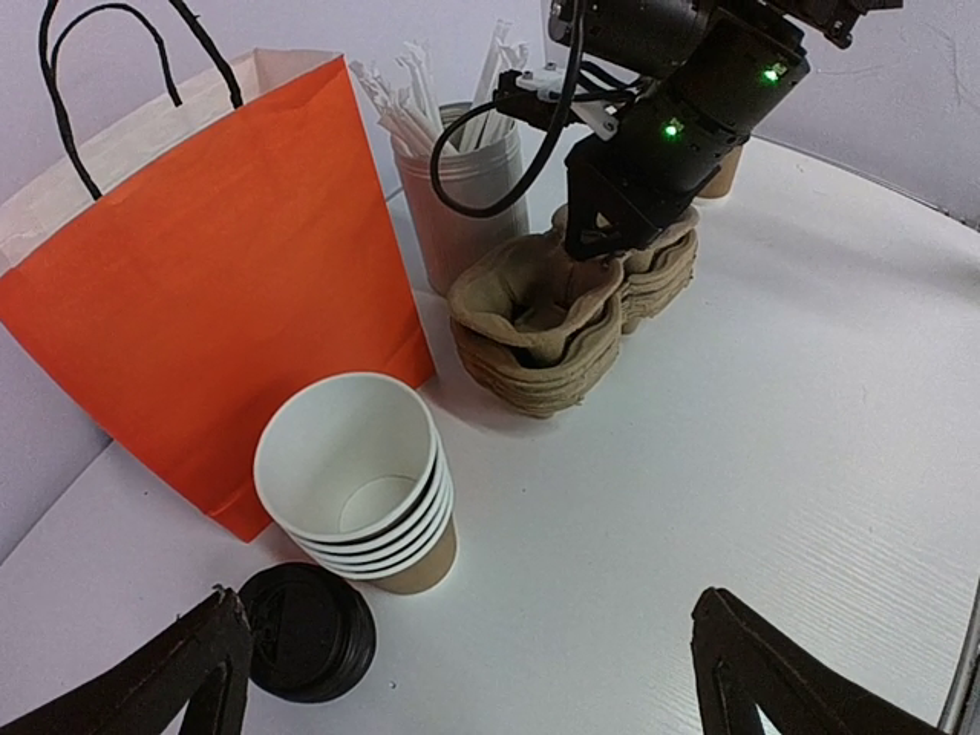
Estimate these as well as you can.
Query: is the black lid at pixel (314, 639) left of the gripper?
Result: yes
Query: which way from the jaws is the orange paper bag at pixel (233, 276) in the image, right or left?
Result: left
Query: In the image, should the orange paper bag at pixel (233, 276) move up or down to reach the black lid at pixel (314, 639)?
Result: down
